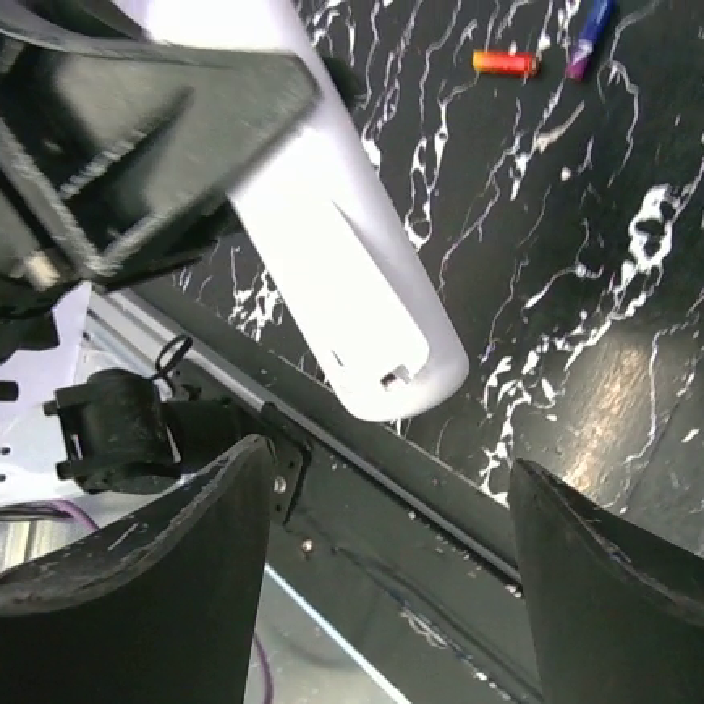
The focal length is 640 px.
(1) After going 150 millimetres forward, am I still short of the purple battery located at <593, 31>?
Solution: yep
(2) Is the orange-tipped battery located at <496, 63> at a distance of less than 440 millimetres from the tips of the gripper fingers?
Solution: yep
(3) How far left/right must the TCP travel to sit in line with the purple battery located at <593, 31>?
Solution: right 113 millimetres
